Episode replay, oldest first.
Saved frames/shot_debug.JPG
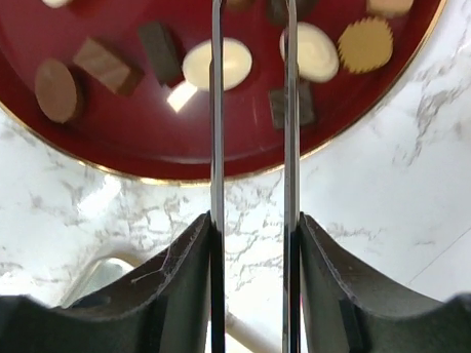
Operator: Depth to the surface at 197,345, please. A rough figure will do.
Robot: Depth: 11 centimetres.
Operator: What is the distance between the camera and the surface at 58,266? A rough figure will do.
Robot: I'd estimate 28 centimetres.
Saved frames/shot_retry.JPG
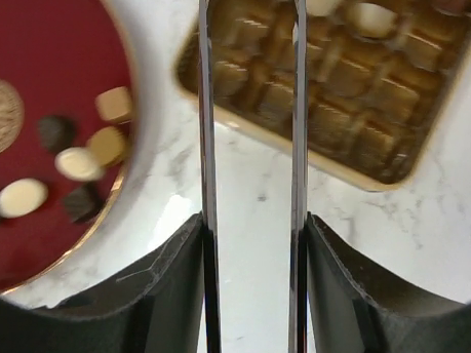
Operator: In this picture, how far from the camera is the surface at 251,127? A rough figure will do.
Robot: Around 27 centimetres.
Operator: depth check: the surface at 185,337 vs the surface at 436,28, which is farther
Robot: It's the surface at 436,28.
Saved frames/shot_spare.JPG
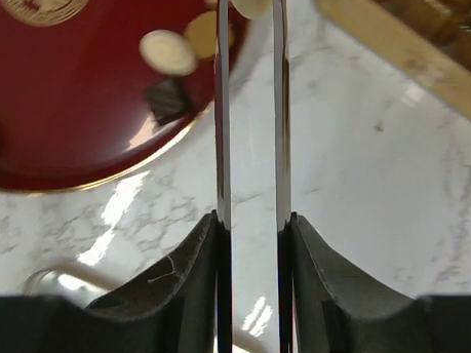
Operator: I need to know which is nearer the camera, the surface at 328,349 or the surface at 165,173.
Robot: The surface at 328,349 is closest.
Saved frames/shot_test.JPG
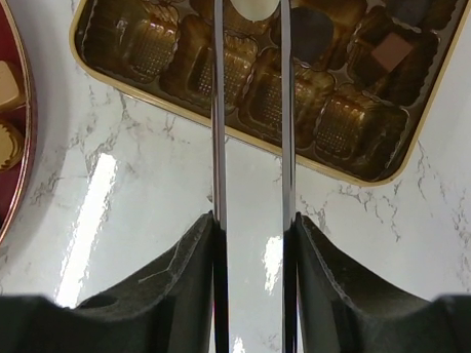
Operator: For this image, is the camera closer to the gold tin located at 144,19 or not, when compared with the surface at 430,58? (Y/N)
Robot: N
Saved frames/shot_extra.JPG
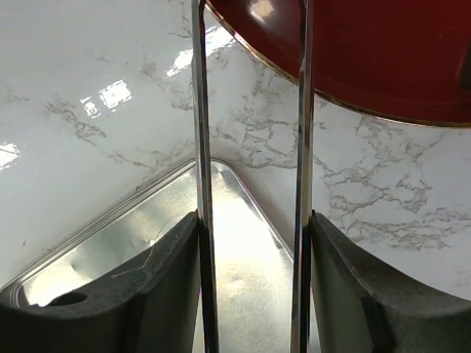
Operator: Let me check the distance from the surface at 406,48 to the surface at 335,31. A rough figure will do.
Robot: About 4 centimetres.
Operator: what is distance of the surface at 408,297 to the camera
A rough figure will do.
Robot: Somewhere near 7 centimetres.
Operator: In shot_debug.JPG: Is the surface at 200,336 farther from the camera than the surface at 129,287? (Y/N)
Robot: Y
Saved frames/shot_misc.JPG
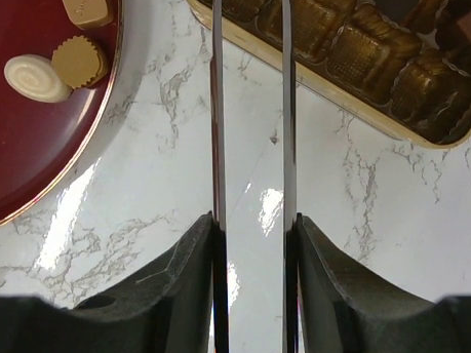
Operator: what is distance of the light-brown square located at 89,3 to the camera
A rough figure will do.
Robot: About 24 centimetres.
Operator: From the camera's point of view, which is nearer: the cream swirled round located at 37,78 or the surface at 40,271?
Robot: The cream swirled round located at 37,78 is in front.
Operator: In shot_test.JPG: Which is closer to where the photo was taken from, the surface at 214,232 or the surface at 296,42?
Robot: The surface at 214,232.
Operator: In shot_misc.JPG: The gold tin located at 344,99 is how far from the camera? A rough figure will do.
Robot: It's 22 centimetres away.
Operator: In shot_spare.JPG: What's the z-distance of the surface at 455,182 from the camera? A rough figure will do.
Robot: The camera is 27 centimetres from the surface at 455,182.
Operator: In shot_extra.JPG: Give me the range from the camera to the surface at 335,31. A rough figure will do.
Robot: It's 20 centimetres away.
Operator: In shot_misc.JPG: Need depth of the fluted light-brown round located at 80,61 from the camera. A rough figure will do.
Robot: That's 24 centimetres.
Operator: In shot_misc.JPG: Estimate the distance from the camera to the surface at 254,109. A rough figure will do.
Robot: About 27 centimetres from the camera.
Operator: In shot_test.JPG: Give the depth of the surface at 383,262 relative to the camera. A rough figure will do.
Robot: Estimated at 26 centimetres.
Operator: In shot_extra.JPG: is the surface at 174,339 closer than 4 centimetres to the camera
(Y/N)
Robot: N
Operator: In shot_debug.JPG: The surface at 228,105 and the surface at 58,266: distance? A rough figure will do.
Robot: Roughly 16 centimetres.
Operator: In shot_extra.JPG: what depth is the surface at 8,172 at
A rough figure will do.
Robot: The depth is 26 centimetres.
